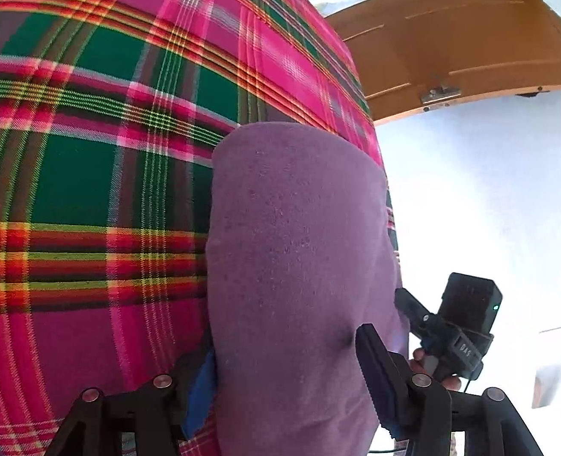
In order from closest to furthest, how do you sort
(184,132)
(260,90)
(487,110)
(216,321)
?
1. (216,321)
2. (184,132)
3. (260,90)
4. (487,110)

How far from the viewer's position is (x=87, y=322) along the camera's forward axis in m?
0.075

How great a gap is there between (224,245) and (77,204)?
0.214ft

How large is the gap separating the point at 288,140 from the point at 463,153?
3.953 feet

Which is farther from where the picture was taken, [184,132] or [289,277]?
[184,132]

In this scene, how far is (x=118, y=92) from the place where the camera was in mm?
100

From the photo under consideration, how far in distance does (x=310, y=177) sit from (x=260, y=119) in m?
0.093

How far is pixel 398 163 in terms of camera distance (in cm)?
114.0

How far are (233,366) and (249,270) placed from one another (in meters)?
0.041

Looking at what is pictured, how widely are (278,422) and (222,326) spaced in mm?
52

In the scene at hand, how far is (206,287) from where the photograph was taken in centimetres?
12.3

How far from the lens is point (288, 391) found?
0.099 metres

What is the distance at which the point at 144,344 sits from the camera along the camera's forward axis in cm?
9.1

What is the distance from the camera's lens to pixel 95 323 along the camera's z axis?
7.7 centimetres

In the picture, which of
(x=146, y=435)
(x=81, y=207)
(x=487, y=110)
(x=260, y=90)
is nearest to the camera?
(x=146, y=435)

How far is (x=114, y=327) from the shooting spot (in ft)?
0.272

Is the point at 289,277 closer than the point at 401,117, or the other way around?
the point at 289,277

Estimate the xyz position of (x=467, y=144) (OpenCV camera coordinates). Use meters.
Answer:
(0.831, -0.413, 0.940)

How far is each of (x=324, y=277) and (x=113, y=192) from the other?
100mm

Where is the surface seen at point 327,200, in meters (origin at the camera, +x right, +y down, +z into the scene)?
(0.022, -0.013, 0.121)

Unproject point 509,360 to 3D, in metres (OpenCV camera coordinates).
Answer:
(1.024, 0.557, 0.731)

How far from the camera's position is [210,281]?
110mm

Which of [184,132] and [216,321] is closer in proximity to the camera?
[216,321]
